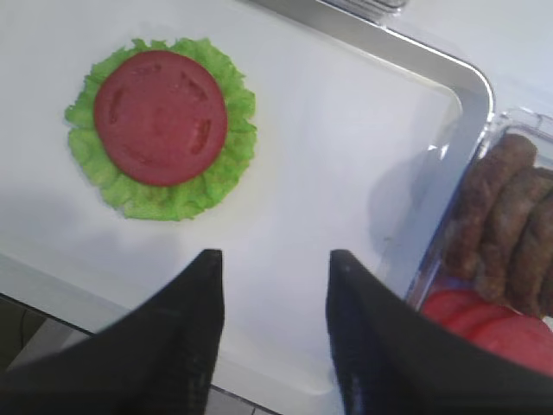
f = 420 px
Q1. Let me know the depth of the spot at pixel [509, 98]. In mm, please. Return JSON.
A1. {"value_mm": 294}

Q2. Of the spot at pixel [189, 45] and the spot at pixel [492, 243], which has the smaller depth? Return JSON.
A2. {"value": "spot at pixel [492, 243]"}

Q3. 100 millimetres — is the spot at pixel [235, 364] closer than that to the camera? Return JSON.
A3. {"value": false}

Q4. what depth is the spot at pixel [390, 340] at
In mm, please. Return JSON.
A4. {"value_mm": 72}

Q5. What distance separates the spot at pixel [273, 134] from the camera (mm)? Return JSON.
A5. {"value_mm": 294}

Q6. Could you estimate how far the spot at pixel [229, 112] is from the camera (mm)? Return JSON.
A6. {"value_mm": 273}

